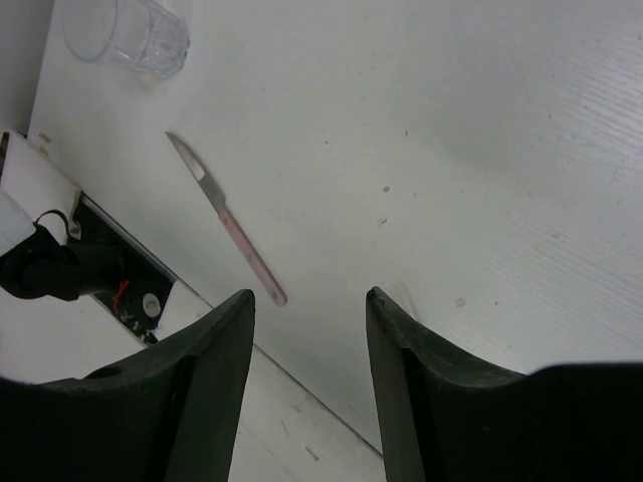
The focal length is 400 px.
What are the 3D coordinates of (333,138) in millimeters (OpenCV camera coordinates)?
(8, -93, 348)

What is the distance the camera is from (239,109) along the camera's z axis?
394 mm

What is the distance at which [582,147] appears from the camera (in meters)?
0.259

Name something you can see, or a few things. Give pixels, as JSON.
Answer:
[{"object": "glass", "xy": [126, 34]}]

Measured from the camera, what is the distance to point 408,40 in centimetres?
30.8

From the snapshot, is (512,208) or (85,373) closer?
(512,208)

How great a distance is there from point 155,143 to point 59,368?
405mm

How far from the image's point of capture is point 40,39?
0.554 meters

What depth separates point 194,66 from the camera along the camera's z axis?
41.7 centimetres

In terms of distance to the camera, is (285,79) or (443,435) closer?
(443,435)

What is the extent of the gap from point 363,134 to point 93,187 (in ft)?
1.261

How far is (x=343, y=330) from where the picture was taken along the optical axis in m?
0.363

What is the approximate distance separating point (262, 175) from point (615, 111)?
0.282m

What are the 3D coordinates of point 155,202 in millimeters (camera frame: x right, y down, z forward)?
(-198, -49, 466)

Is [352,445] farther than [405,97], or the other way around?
[352,445]

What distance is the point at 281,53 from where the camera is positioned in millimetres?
364

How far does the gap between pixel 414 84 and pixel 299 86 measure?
106 millimetres

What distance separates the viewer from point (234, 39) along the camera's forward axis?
38.7 cm
